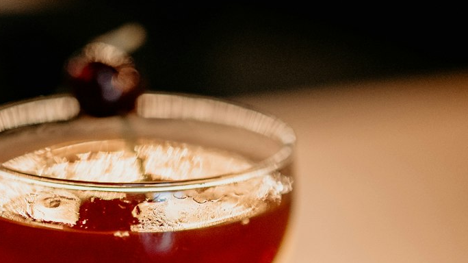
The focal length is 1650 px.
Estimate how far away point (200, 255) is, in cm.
43.7
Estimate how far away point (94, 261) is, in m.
0.433
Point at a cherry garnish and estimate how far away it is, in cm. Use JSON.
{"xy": [104, 81], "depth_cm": 45.2}
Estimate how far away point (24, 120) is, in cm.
49.6
